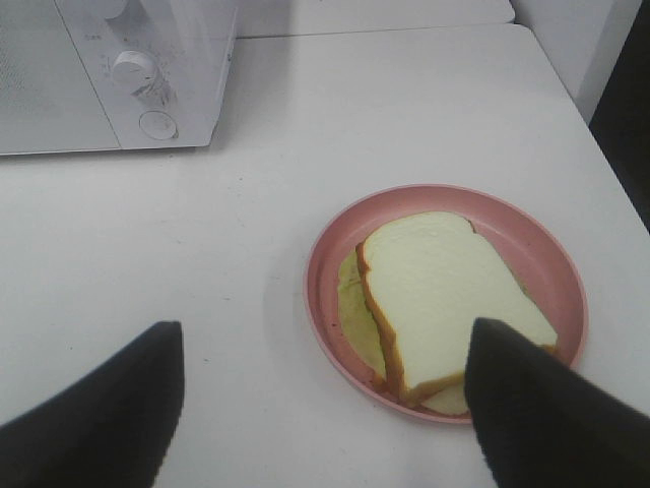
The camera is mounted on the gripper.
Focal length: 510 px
Query: Which half of the picture would contain the button seen at x=158, y=126, right or left, after a flip that keeps the top and bottom edges where they are?
Result: right
Query: Suppose a hand presses on the camera-view right side of the button seen at x=158, y=126 and shoves it sideways; will the button seen at x=158, y=126 go toward the gripper or away from the gripper?
Result: away from the gripper
